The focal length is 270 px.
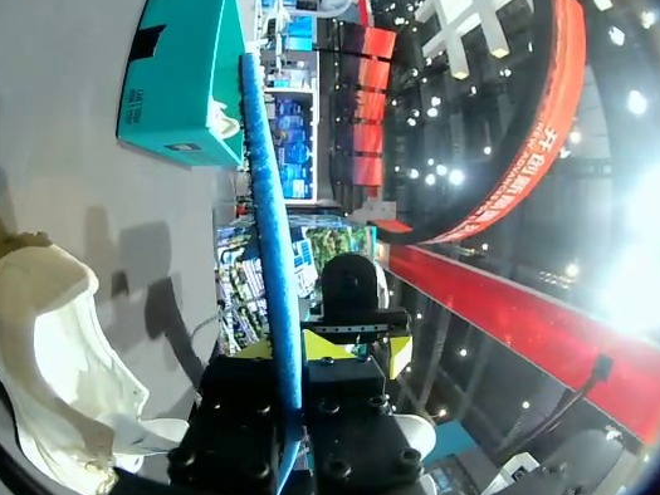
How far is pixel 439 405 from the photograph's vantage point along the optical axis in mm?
5508

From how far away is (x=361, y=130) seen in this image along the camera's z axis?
7.108 metres

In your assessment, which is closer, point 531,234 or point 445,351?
point 531,234

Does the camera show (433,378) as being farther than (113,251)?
Yes

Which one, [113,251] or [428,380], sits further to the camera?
[428,380]

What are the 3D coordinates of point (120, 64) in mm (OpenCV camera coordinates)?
(-280, -249, 209)

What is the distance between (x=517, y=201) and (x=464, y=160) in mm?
1502

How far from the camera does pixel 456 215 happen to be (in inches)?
205.55

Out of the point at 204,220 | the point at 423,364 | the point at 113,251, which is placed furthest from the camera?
the point at 423,364

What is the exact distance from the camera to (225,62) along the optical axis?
53.8 cm

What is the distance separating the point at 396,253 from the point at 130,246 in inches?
262.69

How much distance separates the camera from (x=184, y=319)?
1.819 feet

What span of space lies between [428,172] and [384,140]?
190.1cm

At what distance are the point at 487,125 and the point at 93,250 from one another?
577.8cm

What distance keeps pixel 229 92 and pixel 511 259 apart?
5.308 m

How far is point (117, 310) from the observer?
27.4 centimetres

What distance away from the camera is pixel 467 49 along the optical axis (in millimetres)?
4066

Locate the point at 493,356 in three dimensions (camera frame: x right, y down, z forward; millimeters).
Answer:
(3296, 2176, 4261)

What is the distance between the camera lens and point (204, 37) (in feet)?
0.807

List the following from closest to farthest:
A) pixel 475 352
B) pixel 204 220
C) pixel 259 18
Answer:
pixel 204 220 → pixel 259 18 → pixel 475 352

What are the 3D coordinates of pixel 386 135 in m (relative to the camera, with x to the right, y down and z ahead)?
(1.666, -3.179, 7.017)

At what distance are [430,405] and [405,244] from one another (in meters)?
4.388

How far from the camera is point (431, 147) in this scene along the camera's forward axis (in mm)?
5849
